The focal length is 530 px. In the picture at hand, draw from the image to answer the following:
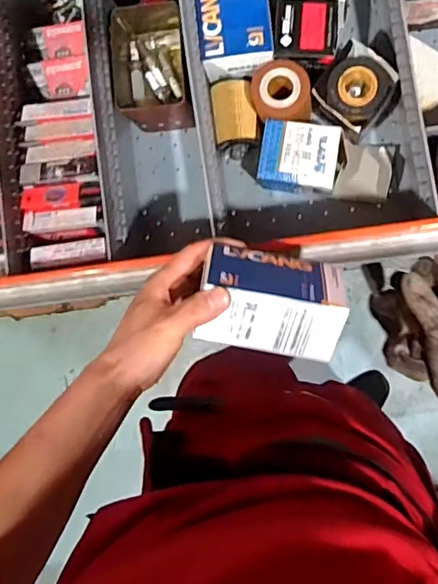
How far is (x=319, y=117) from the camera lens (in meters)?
0.668

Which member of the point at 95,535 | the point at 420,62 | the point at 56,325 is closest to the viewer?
the point at 95,535

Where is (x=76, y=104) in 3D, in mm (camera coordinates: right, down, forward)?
(-175, -231, 644)

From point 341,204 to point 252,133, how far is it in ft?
0.477

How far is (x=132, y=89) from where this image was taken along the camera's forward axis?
0.693 m

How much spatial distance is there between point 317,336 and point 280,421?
12.2 cm

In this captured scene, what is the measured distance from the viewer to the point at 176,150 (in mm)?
711

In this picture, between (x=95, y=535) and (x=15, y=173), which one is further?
(x=15, y=173)

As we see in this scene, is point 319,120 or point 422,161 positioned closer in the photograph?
point 422,161

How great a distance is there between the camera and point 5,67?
0.656 meters

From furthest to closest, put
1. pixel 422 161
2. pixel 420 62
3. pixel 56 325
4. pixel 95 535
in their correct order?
pixel 56 325 > pixel 420 62 > pixel 422 161 > pixel 95 535

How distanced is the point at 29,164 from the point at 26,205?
0.159ft

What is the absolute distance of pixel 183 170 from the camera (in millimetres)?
710

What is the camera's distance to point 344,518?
0.425 meters

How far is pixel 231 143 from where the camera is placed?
2.171 feet

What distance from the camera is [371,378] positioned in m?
1.479

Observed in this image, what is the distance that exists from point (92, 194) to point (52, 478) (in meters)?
0.308

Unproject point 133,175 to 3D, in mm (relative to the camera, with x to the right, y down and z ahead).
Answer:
(-115, -160, 717)

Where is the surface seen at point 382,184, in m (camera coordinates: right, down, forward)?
(0.203, -0.134, 0.638)

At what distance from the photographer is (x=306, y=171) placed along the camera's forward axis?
606 mm

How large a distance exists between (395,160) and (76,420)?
0.470 metres

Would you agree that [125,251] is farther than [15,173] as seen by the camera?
Yes

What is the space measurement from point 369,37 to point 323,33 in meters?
0.119
